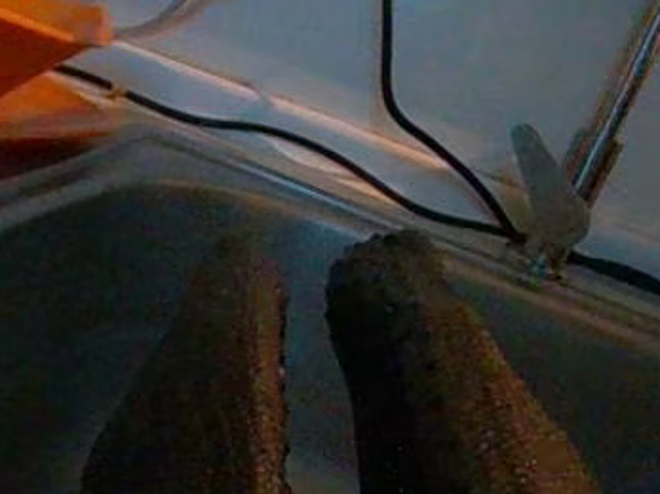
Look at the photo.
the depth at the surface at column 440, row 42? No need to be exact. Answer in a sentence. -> The z-distance from the camera to the surface at column 440, row 42 is 47 cm.
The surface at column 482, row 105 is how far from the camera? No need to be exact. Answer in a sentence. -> The depth of the surface at column 482, row 105 is 48 cm.
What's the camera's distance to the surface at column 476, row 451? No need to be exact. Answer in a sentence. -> The surface at column 476, row 451 sits 7 cm from the camera.
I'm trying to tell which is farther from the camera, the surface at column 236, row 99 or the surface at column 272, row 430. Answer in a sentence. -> Between the surface at column 236, row 99 and the surface at column 272, row 430, the object deeper in the scene is the surface at column 236, row 99.
